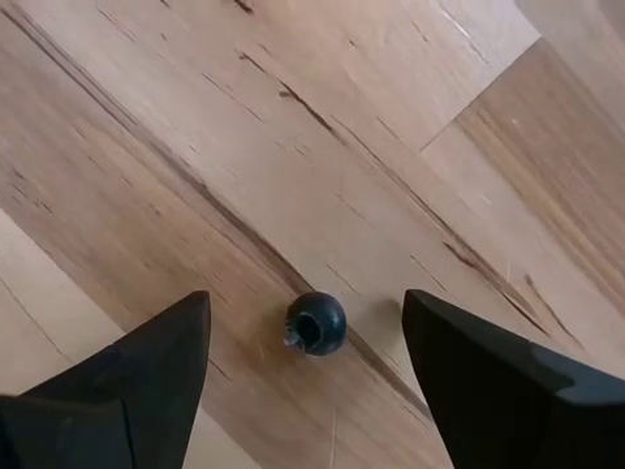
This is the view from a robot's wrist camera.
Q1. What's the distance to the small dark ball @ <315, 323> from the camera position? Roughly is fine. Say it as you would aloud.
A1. ten centimetres

